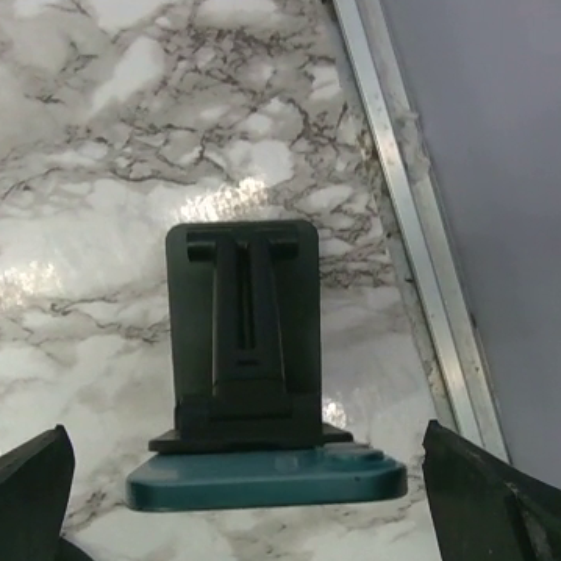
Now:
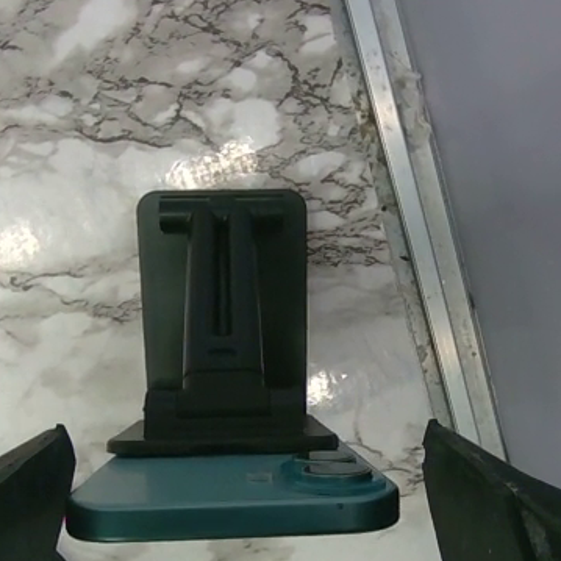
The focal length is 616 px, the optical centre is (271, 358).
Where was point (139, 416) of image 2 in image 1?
[169, 427]
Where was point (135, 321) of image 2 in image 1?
[163, 341]
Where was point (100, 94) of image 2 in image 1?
[132, 139]
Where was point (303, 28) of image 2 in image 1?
[312, 78]
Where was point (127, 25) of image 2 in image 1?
[156, 79]
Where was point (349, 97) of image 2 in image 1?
[354, 136]
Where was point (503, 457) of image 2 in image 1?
[506, 461]
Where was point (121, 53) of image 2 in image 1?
[150, 104]
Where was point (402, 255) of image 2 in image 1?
[406, 278]
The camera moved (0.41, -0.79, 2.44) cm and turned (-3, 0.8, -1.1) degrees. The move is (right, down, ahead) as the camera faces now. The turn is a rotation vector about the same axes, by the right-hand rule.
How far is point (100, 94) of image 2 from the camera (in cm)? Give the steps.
Match in image 1: (132, 139)
Lens distortion: small
Corrected for the turn = (132, 139) rotated by (3, -0.8, 1.1) degrees = (125, 98)
Shift in x = 125 − 100 = 25 px
Pixels from centre = 125 − 271 = -146 px
Depth = (focal length × move right − pixels from centre × move ahead) ÷ shift = (616 × 0.41 − (-146) × 2.44) ÷ 25 = (252.56 − (-356.24)) ÷ 25 = 608.8 ÷ 25 = 24.4 cm
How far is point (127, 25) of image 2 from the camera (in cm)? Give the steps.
Match in image 1: (156, 79)
Lens distortion: small
Corrected for the turn = (156, 79) rotated by (3, -0.8, 1.1) degrees = (150, 36)
Shift in x = 150 − 127 = 23 px
Pixels from centre = 150 − 271 = -121 px
Depth = (focal length × move right − pixels from centre × move ahead) ÷ shift = (616 × 0.41 − (-121) × 2.44) ÷ 23 = (252.56 − (-295.24)) ÷ 23 = 547.8 ÷ 23 = 23.8 cm
